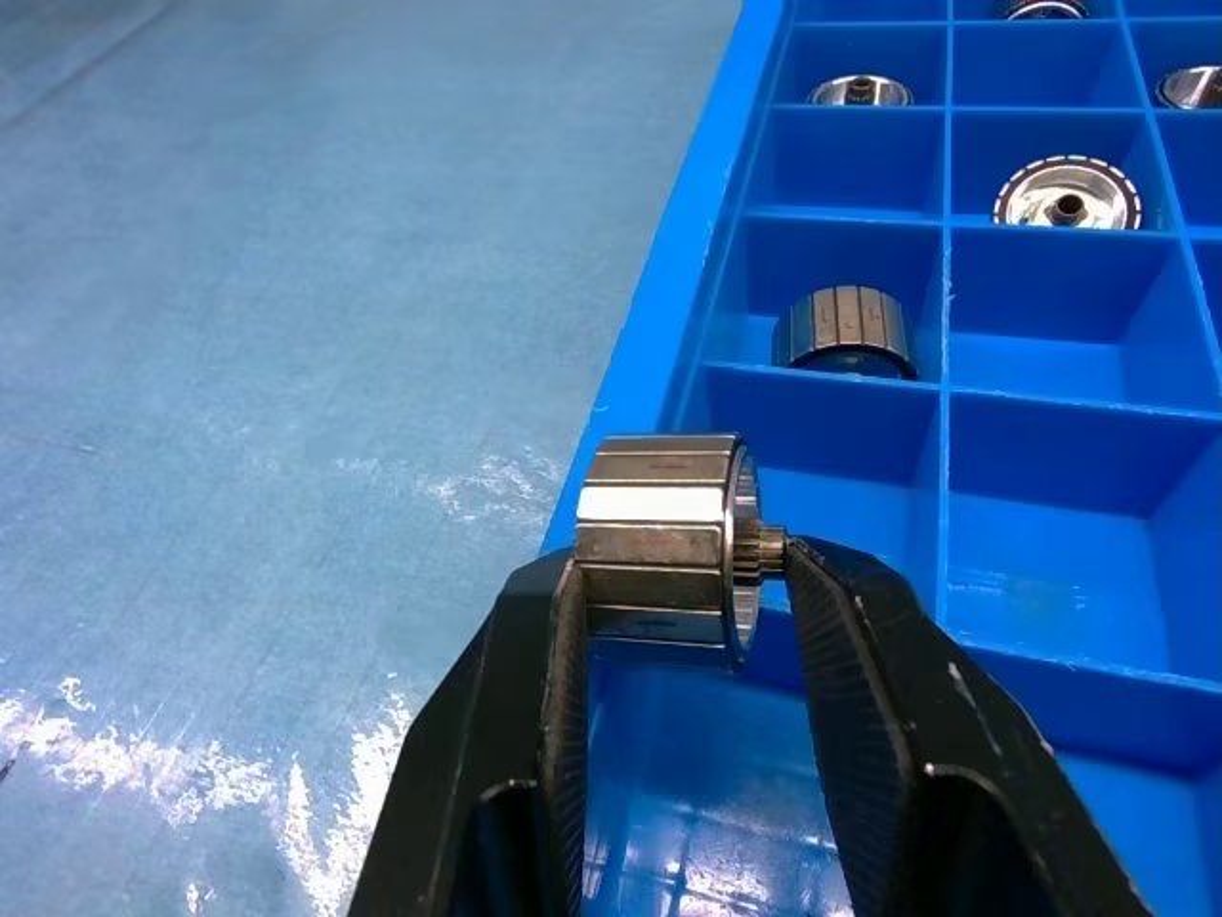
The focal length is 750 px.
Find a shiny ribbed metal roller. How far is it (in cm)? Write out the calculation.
Pixel: (673, 549)
Endpoints: (577, 518), (781, 559)
Apparent span = sqrt((781 - 577)**2 + (559 - 518)**2) = 208 px
Physical span ~ 2.8 cm
Depth = focal length * physical span / apparent span = 750 * 2.8 / 208 = 10.1 cm
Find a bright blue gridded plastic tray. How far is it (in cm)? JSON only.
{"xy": [1037, 482], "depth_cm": 16.4}
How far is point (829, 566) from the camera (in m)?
0.086
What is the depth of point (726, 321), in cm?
18.8
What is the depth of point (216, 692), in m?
0.176
